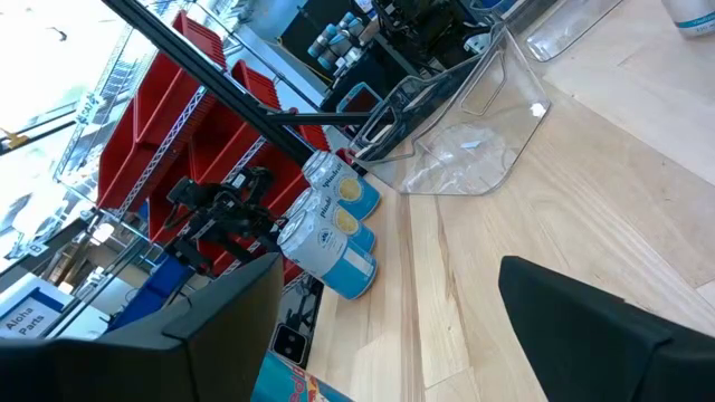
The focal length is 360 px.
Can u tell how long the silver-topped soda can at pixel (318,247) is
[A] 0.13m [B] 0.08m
A
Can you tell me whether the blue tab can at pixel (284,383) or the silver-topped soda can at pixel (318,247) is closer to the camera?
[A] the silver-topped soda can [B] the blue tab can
B
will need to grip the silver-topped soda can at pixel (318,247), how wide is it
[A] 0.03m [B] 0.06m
B
